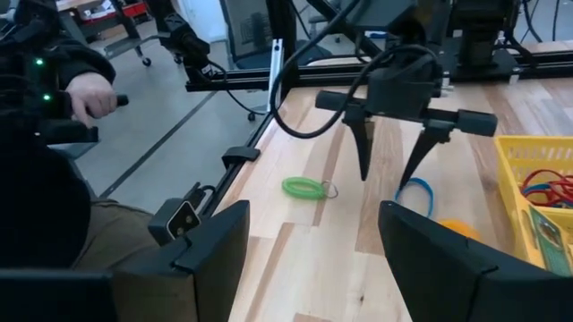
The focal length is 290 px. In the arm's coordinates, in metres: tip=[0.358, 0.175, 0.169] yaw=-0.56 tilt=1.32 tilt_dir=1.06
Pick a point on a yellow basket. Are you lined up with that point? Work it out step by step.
Yellow basket: at (528, 153)
Spot straight below the gripper: below the picture
Error right in the picture: about 0.231 m
Error up in the picture: about 0.184 m
Picture right, in the arm's axes = (cos(yaw), sin(yaw)) = (cos(-0.56), sin(-0.56)) = (0.847, -0.531)
Picture up, in the arm's axes = (-sin(yaw), cos(yaw)) = (0.531, 0.847)
Move = error right * picture right + error up * picture up = 0.231 * (0.847, -0.531) + 0.184 * (0.531, 0.847) = (0.293, 0.033) m
Target = tip + move = (0.358, 0.175) + (0.293, 0.033) = (0.651, 0.208) m
Length of the move = sqrt(0.293^2 + 0.033^2) = 0.295 m
Lined up (within 0.02 m)? 0.295 >= 0.02, so no
